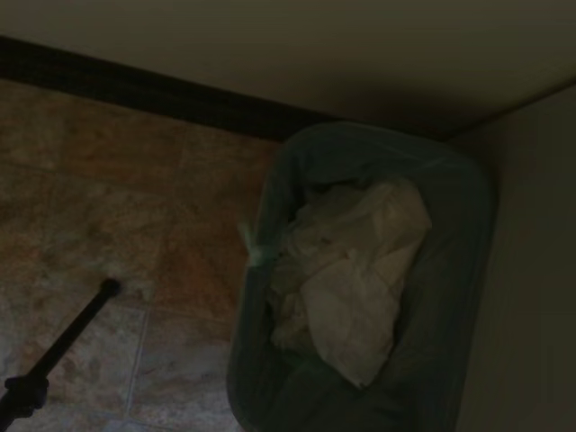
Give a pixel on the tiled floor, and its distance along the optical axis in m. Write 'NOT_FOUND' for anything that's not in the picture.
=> column 91, row 207, 0.979 m
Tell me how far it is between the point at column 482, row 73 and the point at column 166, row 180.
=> Straight line: 0.601 m.
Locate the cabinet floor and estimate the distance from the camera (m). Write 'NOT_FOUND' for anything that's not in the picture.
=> NOT_FOUND
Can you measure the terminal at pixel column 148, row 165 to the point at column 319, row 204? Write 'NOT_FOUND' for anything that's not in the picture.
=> NOT_FOUND
